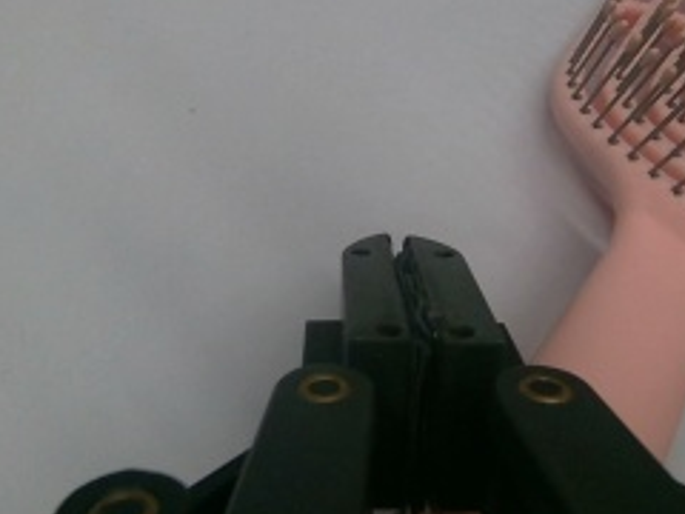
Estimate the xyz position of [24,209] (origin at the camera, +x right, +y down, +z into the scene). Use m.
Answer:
(-0.058, -0.009, 0.114)

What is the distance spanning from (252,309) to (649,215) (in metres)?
0.076

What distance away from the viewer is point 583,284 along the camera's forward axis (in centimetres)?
11.5

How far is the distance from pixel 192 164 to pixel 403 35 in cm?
5.9

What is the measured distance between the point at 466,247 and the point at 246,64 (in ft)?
0.202

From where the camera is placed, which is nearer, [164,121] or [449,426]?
[449,426]

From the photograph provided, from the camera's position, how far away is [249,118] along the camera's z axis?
0.422ft

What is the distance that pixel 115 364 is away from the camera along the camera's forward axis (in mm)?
104

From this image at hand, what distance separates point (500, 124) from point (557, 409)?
0.086 metres

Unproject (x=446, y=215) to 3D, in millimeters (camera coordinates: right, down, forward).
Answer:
(21, -8, 125)

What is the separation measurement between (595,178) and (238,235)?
0.240 feet

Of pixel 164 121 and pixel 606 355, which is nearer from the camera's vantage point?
pixel 606 355

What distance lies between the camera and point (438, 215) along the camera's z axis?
12.5 cm

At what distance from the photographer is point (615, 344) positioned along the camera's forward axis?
0.296 ft

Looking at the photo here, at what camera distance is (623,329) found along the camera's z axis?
9.6 cm

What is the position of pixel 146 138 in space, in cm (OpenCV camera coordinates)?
(-3.9, -2.4, 12.3)

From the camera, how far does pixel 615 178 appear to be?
121 millimetres

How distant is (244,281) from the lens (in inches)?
4.47

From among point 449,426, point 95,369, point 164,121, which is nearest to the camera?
point 449,426

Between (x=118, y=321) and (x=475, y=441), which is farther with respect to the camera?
(x=118, y=321)

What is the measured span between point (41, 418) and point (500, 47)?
0.406ft

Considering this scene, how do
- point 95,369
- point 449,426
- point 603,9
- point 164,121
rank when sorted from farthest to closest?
point 603,9
point 164,121
point 95,369
point 449,426

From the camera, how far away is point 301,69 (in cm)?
13.6
